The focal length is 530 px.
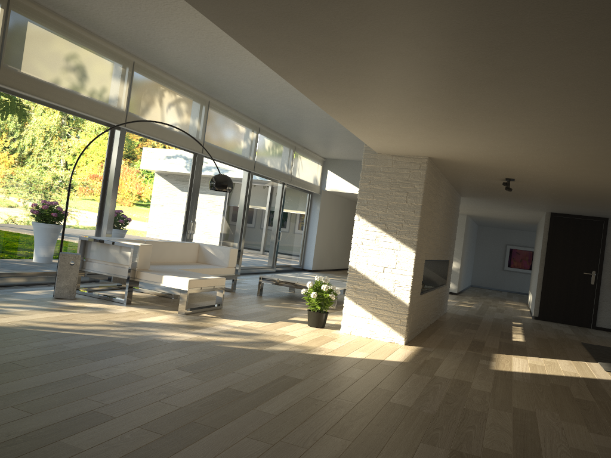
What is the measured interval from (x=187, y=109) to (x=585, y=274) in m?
7.36

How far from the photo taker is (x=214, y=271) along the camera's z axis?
7.28 meters

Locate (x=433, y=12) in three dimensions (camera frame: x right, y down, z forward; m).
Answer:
(0.51, -0.84, 2.13)

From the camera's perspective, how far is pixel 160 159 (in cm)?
788

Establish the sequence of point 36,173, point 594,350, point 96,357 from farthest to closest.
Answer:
point 594,350
point 36,173
point 96,357

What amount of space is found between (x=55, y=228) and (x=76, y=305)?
58.4 inches

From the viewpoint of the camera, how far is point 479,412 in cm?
343

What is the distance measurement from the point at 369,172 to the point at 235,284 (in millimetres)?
3163

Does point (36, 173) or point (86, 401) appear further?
point (36, 173)

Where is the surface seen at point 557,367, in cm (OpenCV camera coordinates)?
(253, 146, 532)

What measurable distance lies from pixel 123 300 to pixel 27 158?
1.92 metres

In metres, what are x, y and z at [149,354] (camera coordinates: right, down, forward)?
(-1.12, 0.95, 3.79)

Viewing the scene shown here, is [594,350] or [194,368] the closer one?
[194,368]

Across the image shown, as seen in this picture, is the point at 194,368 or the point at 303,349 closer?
the point at 194,368

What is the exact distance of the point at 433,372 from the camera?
4385mm

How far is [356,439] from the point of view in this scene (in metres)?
2.70

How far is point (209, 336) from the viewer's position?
15.3ft

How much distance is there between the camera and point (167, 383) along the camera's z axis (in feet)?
10.5

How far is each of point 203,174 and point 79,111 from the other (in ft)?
9.60

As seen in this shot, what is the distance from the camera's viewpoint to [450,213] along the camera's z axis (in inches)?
308

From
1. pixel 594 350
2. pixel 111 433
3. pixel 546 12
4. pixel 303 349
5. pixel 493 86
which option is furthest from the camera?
pixel 594 350

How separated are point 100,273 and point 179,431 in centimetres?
384

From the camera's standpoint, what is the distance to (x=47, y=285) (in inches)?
242
